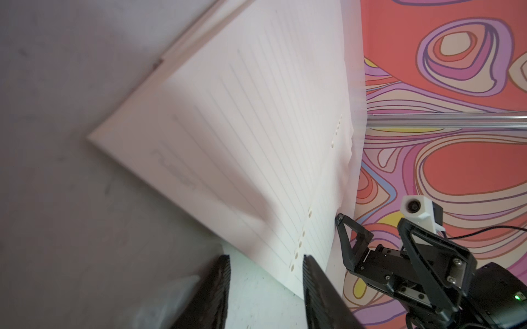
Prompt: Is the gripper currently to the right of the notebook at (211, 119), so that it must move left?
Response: yes

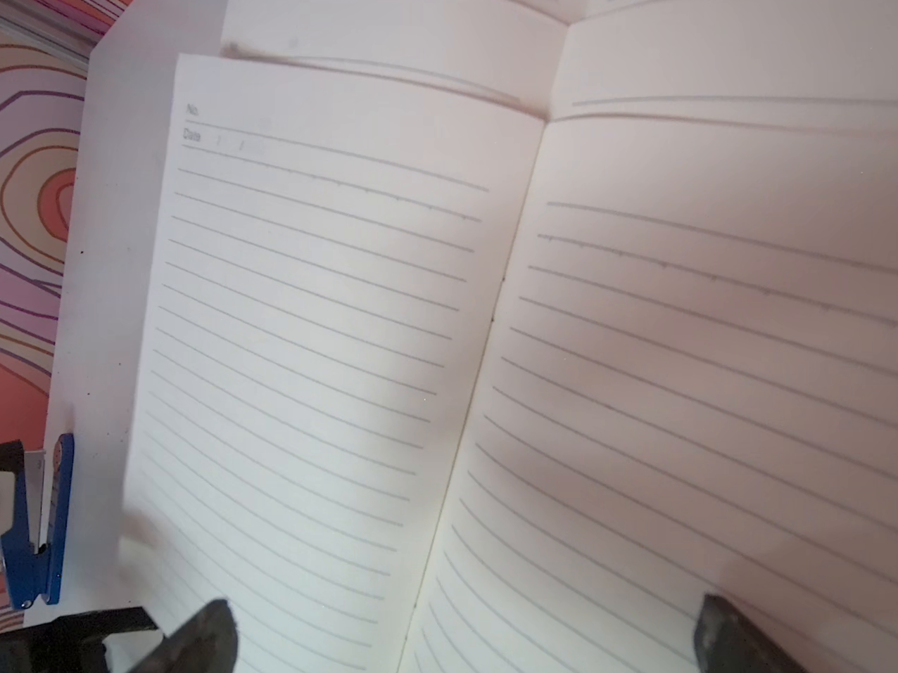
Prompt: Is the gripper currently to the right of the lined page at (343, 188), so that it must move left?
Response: yes

